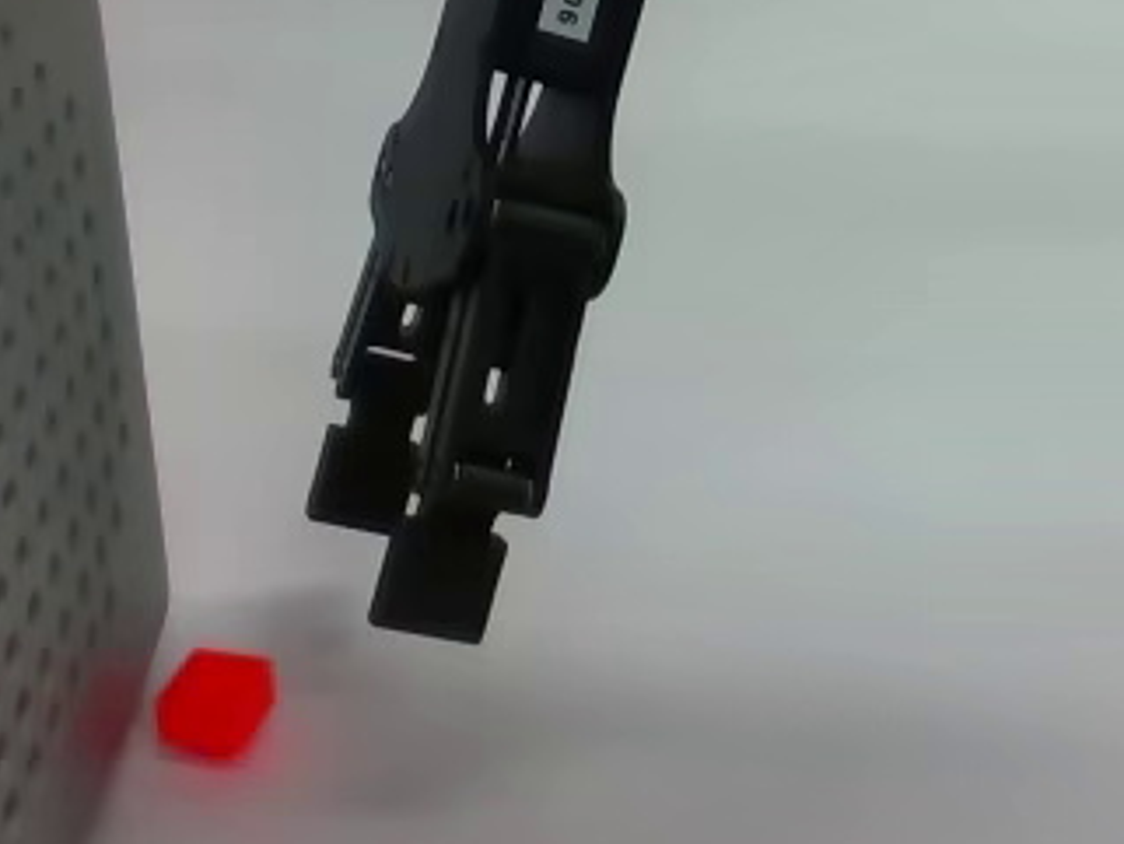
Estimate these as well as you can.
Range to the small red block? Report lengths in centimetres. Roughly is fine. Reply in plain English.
The depth of the small red block is 38 centimetres.
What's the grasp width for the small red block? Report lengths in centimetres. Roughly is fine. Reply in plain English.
The small red block is approximately 2 centimetres in width.
